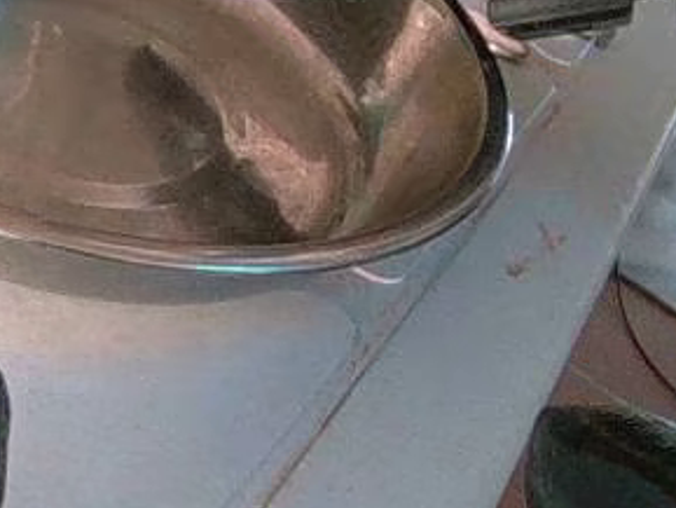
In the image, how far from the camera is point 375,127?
22.7 centimetres

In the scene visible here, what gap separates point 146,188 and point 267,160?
0.104 ft

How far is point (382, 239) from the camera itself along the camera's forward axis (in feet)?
0.537

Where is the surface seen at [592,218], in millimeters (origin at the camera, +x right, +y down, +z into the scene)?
(60, -8, 239)

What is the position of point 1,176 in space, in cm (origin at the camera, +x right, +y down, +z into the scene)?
(-6.4, -1.5, 17.6)

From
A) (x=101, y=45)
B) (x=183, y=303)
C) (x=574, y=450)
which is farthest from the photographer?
(x=101, y=45)

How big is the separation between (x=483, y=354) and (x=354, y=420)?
0.125 ft

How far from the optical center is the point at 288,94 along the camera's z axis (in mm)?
228

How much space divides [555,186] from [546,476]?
0.490ft

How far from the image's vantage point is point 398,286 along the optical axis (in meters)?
0.197

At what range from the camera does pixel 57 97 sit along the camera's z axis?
0.649 feet

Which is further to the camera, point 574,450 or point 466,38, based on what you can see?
point 466,38

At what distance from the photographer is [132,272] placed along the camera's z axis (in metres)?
0.146

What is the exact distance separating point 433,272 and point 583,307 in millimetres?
36

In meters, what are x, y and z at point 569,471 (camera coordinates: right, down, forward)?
(0.023, 0.022, 0.096)

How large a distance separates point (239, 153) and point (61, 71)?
4.2 cm

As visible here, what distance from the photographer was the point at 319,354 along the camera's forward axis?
0.572 ft

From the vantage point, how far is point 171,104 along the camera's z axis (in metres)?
0.211

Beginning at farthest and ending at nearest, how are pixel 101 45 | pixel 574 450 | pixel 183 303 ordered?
1. pixel 101 45
2. pixel 183 303
3. pixel 574 450

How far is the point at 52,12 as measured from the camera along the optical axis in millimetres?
213

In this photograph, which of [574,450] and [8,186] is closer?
[574,450]

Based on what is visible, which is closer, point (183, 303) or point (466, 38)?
point (183, 303)
